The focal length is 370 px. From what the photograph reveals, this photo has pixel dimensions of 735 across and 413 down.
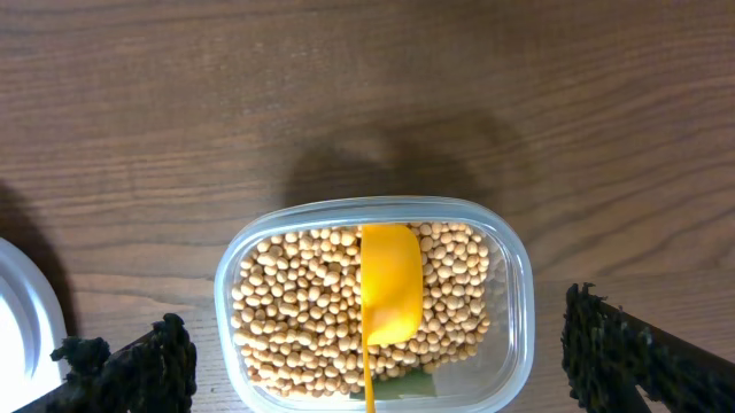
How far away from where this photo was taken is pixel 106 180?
0.851ft

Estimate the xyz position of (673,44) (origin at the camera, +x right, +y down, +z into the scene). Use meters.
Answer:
(0.194, -0.101, 0.231)

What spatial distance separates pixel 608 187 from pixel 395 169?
14.2cm

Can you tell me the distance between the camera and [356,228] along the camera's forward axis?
0.656 feet

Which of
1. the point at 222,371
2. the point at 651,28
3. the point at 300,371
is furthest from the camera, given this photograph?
the point at 222,371

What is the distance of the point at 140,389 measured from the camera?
0.244ft

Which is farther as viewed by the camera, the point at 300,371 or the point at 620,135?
the point at 620,135

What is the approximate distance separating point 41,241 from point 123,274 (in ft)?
0.209

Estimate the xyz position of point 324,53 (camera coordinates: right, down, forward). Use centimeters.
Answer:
(-2.6, -9.8, 24.0)

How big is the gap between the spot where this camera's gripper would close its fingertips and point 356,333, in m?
0.118

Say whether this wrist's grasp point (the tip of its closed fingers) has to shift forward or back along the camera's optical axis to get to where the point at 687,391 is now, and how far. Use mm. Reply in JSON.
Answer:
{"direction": "back", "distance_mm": 35}

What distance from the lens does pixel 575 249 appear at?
25.4 cm

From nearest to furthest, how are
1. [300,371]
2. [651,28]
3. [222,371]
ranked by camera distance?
[300,371] < [651,28] < [222,371]

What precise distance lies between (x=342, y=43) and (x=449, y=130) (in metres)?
0.089

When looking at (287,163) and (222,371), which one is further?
(222,371)

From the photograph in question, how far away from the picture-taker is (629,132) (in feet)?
0.788

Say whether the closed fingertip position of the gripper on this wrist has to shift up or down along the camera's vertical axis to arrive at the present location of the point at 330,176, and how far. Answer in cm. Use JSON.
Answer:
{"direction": "up", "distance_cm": 5.4}

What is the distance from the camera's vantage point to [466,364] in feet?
0.716

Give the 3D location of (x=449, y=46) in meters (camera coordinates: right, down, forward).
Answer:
(0.054, -0.101, 0.237)

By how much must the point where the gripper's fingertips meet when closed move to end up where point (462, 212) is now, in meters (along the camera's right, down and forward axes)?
(0.048, -0.031, 0.088)

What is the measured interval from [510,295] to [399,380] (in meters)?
0.081

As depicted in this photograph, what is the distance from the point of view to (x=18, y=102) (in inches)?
9.98

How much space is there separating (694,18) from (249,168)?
11.68 inches

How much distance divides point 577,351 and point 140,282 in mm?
282

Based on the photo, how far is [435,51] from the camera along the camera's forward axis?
0.238 metres

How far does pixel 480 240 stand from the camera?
0.209 meters

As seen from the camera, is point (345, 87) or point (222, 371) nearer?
point (345, 87)
